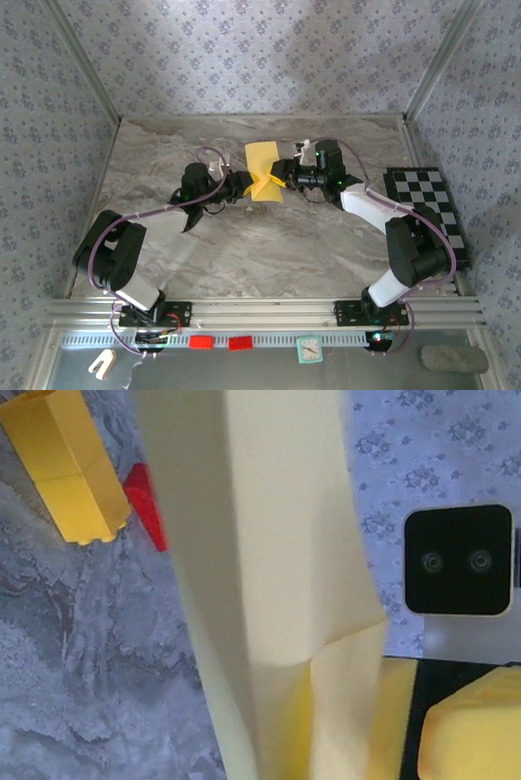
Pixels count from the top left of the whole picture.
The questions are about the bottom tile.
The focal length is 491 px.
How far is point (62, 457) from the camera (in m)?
0.256
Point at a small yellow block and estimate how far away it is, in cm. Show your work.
Pixel: (64, 461)
Endpoints: (15, 450), (90, 415)
Size in pixels = sqrt((90 - 15)^2 + (450 - 415)^2) = 83 px
Actual size: about 4.3 cm
Depth = focal length * actual size / size in pixels = 491 * 4.3 / 83 = 25.4 cm
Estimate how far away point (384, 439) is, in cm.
68.5
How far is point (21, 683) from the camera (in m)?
0.253
